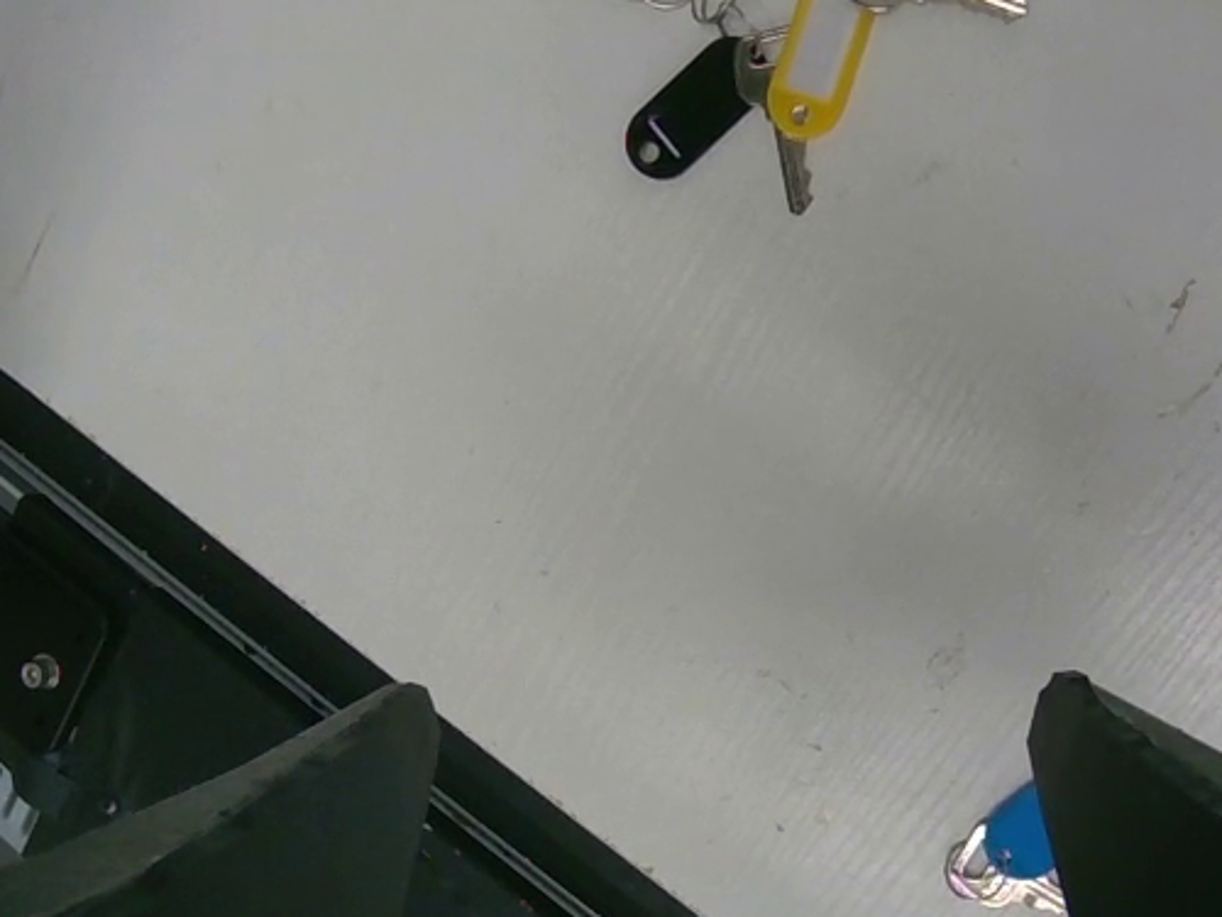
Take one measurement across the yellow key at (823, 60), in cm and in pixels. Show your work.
Physical size ≈ 2.3 cm
Opposite edges: (782, 48), (856, 71)
Apparent size = sqrt((856 - 782)^2 + (71 - 48)^2) = 77 px
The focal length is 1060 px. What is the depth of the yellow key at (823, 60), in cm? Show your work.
Distance from the camera = focal length * physical size / apparent size = 1060 * 2.3 / 77 = 31.7 cm
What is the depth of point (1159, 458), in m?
0.290
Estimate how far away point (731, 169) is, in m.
0.314
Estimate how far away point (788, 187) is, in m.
0.309
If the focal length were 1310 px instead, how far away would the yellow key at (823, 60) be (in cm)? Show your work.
Distance from the camera = focal length * physical size / apparent size = 1310 * 2.3 / 77 = 39.1 cm
